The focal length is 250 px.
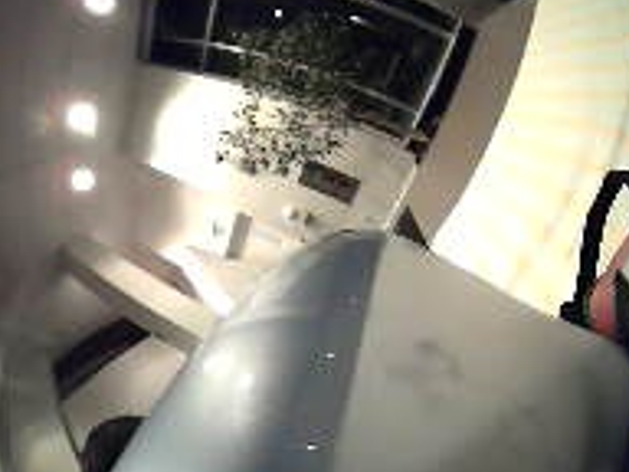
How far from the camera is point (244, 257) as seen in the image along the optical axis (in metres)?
3.607

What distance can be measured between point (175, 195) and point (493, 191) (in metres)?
3.783

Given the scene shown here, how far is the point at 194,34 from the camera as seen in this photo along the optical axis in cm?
241.8

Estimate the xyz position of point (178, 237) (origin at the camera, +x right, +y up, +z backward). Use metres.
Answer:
(-2.126, -0.038, -3.655)

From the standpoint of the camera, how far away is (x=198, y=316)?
2.852 m

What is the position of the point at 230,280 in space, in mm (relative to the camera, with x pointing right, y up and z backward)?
(-1276, -689, -3750)

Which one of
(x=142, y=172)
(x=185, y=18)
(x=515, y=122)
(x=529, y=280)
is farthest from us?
(x=142, y=172)

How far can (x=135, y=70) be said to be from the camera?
99.21 inches

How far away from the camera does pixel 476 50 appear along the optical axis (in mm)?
766

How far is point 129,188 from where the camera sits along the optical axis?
350.6 centimetres

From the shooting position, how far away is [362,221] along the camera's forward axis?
2939mm

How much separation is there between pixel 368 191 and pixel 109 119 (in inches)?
138.18

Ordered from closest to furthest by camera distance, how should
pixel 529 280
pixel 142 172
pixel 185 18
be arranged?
1. pixel 529 280
2. pixel 185 18
3. pixel 142 172

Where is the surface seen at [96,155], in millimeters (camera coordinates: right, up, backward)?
(-2956, 1076, -2614)

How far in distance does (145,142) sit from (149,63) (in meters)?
1.086

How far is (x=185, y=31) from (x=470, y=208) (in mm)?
3768

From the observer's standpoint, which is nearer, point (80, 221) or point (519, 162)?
point (519, 162)

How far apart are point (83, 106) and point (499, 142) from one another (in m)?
3.777

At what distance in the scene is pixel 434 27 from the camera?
2.068 m

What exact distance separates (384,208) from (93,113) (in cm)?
380.1

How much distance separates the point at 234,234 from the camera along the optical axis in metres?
3.427

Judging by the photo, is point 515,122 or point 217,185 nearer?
point 515,122

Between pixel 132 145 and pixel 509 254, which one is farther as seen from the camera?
pixel 132 145
